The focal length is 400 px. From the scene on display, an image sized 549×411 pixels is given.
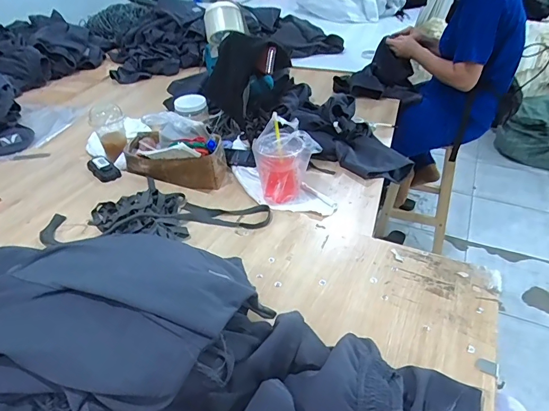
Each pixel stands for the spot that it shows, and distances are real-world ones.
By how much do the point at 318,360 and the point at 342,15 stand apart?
2.081 metres

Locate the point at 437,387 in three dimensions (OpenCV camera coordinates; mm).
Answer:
(217, 244, 533)

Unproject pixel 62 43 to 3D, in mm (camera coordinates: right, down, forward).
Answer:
(-845, -645, 1589)

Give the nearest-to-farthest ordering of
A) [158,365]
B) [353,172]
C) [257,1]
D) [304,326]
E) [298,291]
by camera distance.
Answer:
[158,365] < [304,326] < [298,291] < [353,172] < [257,1]

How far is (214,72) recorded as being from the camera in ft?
3.084

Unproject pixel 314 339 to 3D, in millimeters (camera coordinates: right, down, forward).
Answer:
(55, 182, 544)

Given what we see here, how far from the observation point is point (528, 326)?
4.785 feet

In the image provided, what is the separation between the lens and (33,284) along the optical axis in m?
0.462

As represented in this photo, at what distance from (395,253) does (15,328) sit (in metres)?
0.594

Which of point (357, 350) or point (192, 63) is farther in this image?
point (192, 63)

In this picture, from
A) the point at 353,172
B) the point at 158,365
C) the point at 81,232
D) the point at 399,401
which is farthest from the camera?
the point at 353,172

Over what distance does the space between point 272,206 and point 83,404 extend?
609 mm

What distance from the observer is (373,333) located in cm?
61.5

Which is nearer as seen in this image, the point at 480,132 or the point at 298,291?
the point at 298,291

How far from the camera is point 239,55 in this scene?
86.8 centimetres

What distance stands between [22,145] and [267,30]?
1136mm

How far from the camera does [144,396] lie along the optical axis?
1.265ft

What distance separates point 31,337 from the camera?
16.42 inches

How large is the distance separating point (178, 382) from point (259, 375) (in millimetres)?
121

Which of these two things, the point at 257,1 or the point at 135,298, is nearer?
the point at 135,298

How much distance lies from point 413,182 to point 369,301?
1.354 m

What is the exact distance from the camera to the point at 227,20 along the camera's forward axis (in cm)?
101.4

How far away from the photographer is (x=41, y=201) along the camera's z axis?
0.889 metres
